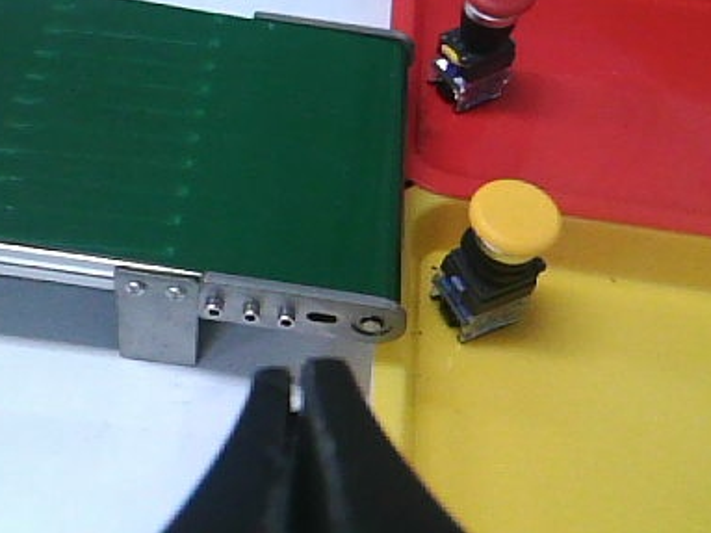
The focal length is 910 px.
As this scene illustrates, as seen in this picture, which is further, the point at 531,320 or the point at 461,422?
the point at 531,320

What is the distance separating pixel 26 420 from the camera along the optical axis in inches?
14.86

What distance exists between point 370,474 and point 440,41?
43.2cm

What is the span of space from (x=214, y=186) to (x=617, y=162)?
243 mm

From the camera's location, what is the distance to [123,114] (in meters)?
0.39

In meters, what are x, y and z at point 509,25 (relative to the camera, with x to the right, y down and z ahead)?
(0.079, -0.123, 0.465)

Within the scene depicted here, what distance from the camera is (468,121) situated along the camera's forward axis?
50.9cm

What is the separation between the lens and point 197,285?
0.35 metres

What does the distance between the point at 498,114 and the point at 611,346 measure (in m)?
0.15

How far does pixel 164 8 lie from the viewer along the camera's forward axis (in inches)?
16.64

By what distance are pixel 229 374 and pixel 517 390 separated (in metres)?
0.13

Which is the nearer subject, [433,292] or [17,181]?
[17,181]

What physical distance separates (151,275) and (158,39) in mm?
126

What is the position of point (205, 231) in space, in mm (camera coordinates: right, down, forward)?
(-59, -14, 359)

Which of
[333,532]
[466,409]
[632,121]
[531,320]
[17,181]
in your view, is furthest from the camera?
[632,121]

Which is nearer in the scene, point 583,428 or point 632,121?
point 583,428

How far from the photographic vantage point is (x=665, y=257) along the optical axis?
0.45 m

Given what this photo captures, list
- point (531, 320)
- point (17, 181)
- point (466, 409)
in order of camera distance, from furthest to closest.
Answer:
point (531, 320) → point (466, 409) → point (17, 181)

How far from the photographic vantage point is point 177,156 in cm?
37.7

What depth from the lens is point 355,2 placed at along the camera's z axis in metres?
0.55

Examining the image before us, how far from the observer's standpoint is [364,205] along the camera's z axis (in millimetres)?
380

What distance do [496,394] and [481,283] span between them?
0.173 ft

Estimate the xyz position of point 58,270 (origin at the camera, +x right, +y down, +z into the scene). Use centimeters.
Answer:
(-11.5, 0.2, 34.8)
